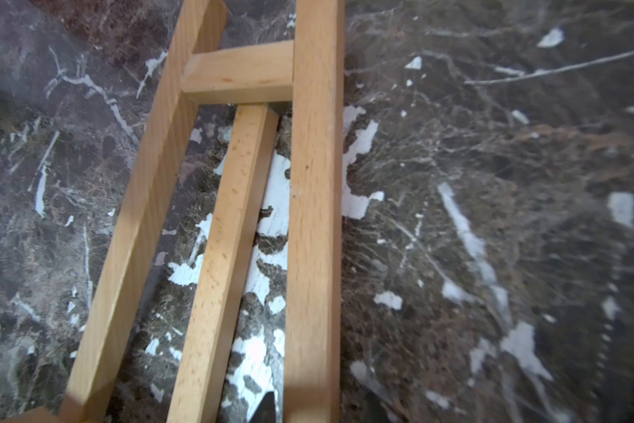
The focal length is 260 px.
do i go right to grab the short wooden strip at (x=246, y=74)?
No

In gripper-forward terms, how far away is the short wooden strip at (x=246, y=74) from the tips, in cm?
7.1

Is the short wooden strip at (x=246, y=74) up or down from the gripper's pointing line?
up

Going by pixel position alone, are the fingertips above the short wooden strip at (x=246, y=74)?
No

